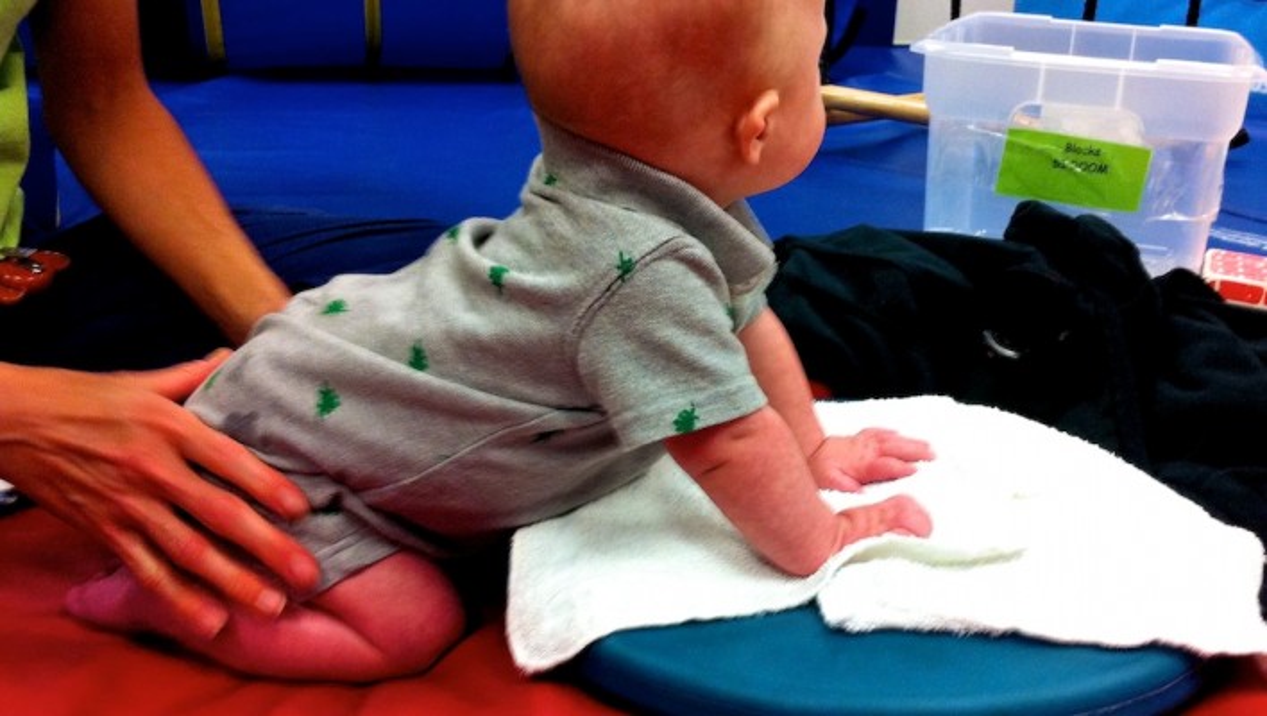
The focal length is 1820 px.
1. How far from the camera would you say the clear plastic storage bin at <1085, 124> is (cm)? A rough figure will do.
153
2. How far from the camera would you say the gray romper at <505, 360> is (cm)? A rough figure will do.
89
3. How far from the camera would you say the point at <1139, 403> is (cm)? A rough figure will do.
115
